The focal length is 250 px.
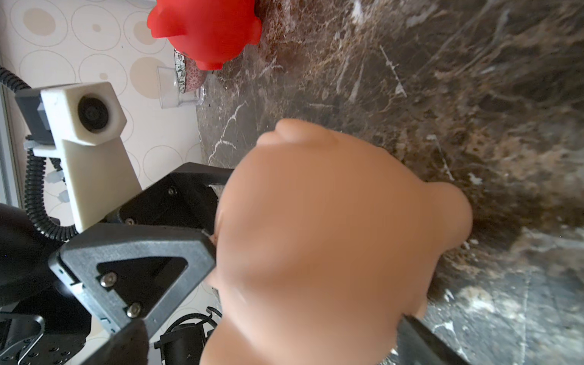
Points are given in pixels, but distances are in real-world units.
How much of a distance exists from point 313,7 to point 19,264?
274 mm

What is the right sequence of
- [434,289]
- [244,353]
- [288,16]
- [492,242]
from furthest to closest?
[288,16], [434,289], [492,242], [244,353]

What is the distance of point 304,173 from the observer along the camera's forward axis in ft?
0.32

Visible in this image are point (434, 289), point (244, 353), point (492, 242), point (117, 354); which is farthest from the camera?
point (434, 289)

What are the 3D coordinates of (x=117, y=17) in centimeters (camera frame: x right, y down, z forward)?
(-45.7, -40.1, 63.4)

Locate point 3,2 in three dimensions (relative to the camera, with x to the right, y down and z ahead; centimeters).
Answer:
(-64.9, -37.8, 52.4)

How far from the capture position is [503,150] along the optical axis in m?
0.11

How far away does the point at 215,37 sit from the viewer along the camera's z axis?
25.6cm

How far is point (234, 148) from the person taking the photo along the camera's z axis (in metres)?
0.42

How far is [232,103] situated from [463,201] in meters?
0.35

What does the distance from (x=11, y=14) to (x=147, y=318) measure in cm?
80.8

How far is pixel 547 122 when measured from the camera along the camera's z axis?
10.0 cm

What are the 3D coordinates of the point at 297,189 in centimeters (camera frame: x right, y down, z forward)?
(0.2, 0.3, 9.5)

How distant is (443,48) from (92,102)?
19.2 centimetres

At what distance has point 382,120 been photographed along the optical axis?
160 mm

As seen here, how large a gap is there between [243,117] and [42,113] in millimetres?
244

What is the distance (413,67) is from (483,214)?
7.5 cm

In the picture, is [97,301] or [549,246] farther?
[97,301]

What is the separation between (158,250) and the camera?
117 millimetres

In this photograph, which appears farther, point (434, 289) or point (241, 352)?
point (434, 289)

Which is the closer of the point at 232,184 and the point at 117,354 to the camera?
the point at 117,354

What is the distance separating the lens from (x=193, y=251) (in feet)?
0.38

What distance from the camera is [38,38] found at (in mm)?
555
